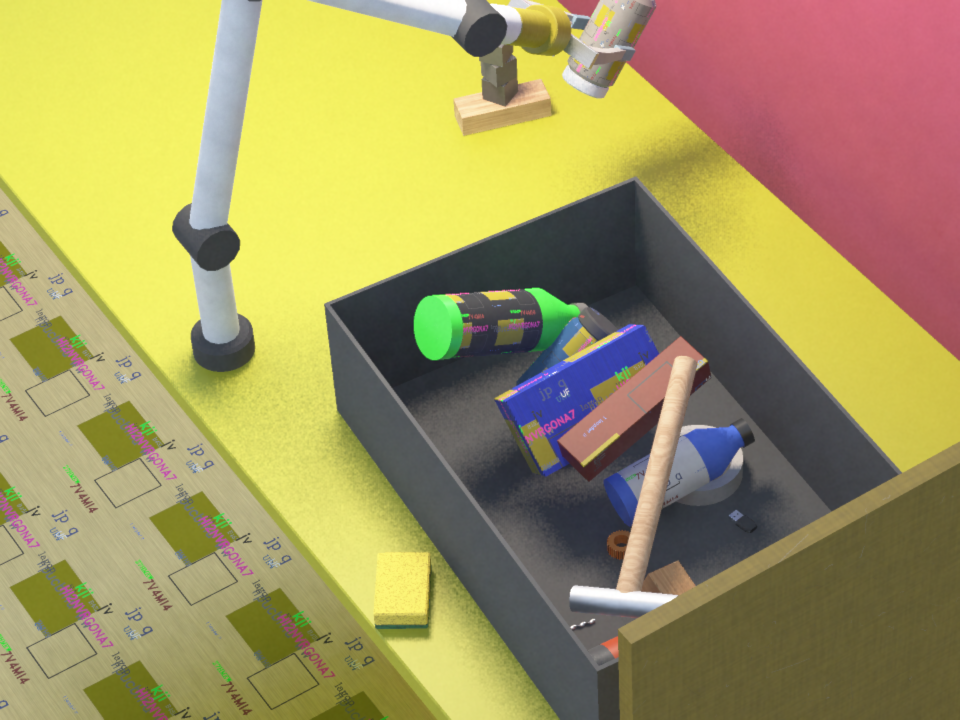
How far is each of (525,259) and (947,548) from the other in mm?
818

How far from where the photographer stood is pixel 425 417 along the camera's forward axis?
3323mm

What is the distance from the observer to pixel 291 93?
12.273ft

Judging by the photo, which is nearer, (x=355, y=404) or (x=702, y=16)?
(x=355, y=404)

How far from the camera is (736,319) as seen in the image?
3.227m

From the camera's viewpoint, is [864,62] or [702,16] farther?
[702,16]

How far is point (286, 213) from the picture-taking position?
358.1cm

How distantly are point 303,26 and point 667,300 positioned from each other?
73.4 centimetres

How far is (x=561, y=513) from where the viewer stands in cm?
321.0

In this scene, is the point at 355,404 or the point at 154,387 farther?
the point at 154,387

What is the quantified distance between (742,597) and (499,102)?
50.03 inches

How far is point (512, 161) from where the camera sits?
3.628 metres

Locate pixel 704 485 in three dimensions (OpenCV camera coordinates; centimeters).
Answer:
(24.6, 13.7, 319.6)

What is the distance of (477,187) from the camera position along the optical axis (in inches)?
141.62

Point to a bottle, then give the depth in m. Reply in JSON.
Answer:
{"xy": [490, 323], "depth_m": 3.157}

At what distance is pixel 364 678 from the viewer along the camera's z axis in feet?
13.621

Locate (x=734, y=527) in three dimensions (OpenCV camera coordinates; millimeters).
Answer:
(278, 183, 3183)

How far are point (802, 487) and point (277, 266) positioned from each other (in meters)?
0.715
